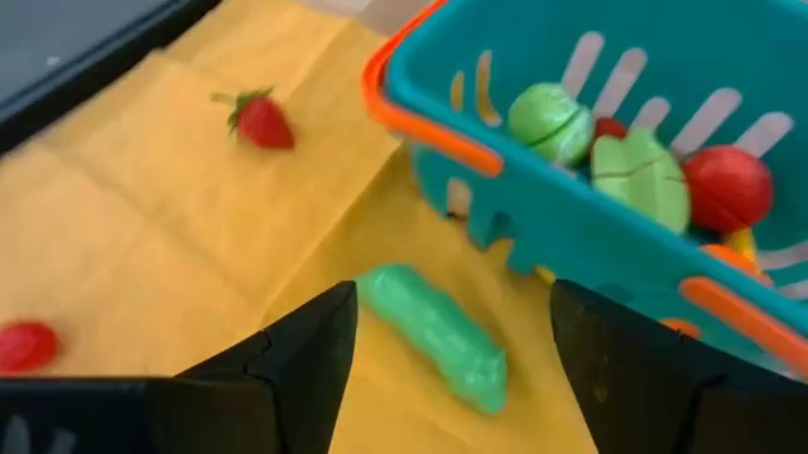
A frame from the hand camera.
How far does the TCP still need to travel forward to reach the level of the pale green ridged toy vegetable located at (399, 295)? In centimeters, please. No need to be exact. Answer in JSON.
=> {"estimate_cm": 8}
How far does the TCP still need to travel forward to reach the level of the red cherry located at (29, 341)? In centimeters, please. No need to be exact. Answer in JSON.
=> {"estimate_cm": 6}
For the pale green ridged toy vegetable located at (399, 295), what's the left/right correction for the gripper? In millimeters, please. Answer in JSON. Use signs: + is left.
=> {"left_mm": 14}
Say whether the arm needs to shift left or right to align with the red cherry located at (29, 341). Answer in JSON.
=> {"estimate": "left"}
